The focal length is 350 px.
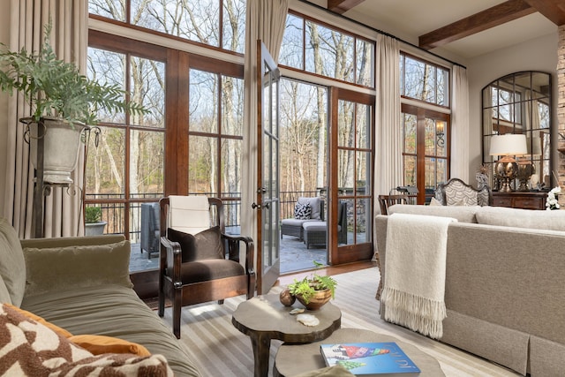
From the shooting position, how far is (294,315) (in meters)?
1.70

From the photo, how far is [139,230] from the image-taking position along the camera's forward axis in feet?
10.3

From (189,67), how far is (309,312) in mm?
2565

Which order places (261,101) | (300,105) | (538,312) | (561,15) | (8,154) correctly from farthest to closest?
(300,105) → (561,15) → (261,101) → (8,154) → (538,312)

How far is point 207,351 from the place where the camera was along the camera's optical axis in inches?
85.4

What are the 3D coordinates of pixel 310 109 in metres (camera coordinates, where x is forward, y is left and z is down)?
(8.45, -0.67, -1.91)

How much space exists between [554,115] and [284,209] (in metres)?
5.33

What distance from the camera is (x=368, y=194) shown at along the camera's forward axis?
488 cm

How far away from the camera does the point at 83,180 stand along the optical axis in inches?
111

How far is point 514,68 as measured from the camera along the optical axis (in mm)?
5766

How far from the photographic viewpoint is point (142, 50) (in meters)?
3.08

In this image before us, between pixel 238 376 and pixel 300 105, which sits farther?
pixel 300 105

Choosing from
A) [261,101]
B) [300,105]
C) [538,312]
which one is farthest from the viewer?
[300,105]

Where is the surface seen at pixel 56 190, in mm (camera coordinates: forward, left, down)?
(2604, 1673, 13)

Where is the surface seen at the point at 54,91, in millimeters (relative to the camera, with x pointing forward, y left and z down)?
(2092, 1355, -576)

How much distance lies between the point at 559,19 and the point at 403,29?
1893 millimetres

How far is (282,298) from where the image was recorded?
71.9 inches

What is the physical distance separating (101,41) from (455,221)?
3.02 meters

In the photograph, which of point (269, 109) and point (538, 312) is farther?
point (269, 109)

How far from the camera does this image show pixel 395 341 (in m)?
1.47

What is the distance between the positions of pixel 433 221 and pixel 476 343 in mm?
739

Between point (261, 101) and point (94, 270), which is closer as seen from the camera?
point (94, 270)

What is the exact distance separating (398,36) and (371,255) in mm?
3215
